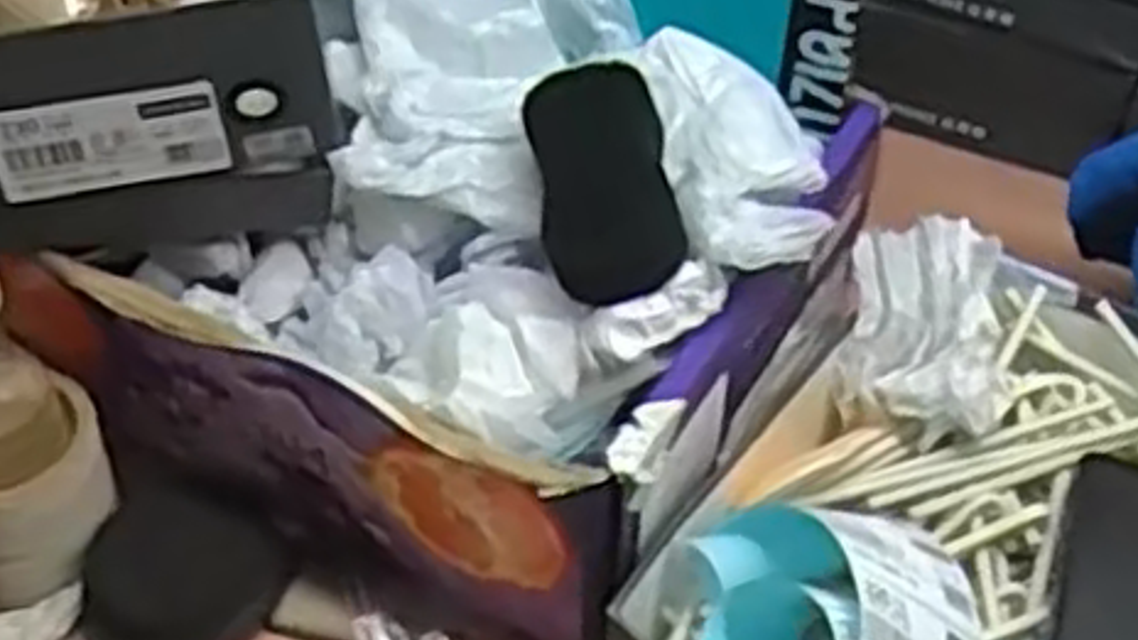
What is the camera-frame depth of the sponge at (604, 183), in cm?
72.1
